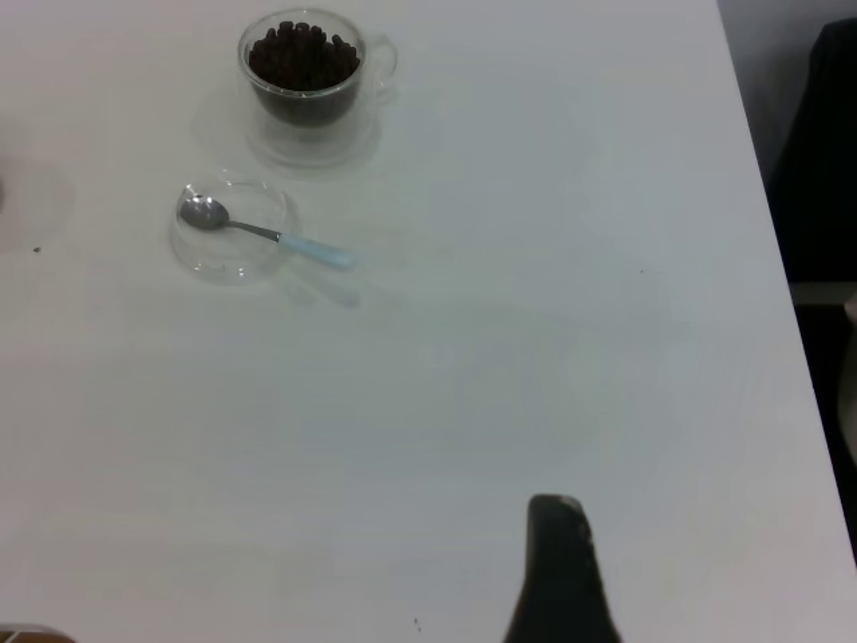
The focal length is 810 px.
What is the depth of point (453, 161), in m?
0.603
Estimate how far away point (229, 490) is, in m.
0.469
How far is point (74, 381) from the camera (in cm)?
50.0
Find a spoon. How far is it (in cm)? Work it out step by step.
Position in the image: (204, 213)
Edge pixels: (182, 206), (354, 263)
Size in the image = √((354 - 182)² + (263 - 206)²) = 181 px
Physical size ≈ 12.8 cm
Distance from the camera = focal length × physical size / size in the image = 810 × 12.8 / 181 = 57.3 cm
